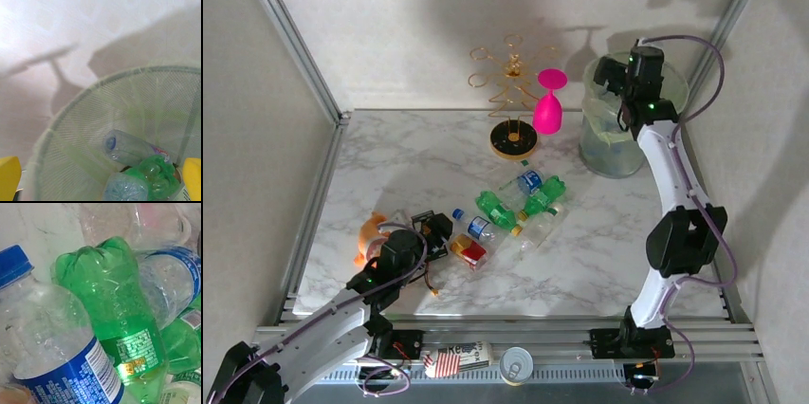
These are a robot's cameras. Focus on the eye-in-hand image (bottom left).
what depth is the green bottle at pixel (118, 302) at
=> 0.258m
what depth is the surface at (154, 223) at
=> 0.322m
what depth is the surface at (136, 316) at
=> 0.261m
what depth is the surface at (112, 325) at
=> 0.255m
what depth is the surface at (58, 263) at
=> 0.265m
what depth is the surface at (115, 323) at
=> 0.256m
